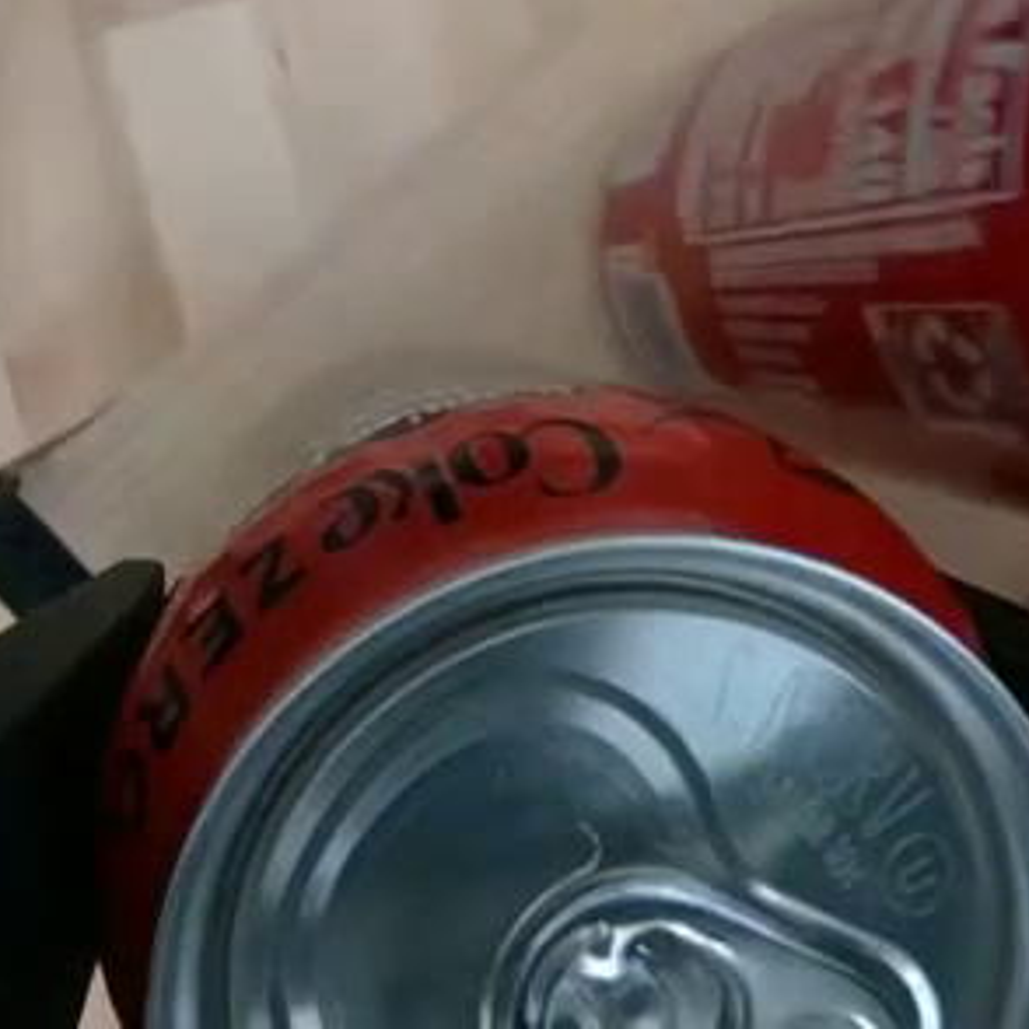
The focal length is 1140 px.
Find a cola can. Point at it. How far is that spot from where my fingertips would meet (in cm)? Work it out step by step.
Where the fingertips would meet: at (529, 600), depth ≈ 10.9 cm
Cola can: at (582, 761), depth ≈ 6.6 cm
Ahead = object depth − fingertip depth = 6.6 − 10.9 = -4.3 cm
Right of the fingertips ≈ -0.1 cm
Down from the fingertips ≈ 0.2 cm
Total distance = √(ahead² + right² + down²) = √((-4.3)² + (-0.1)² + 0.2²) = 4.3 cm
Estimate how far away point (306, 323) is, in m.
0.179
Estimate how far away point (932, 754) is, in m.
0.068
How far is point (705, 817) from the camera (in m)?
0.067
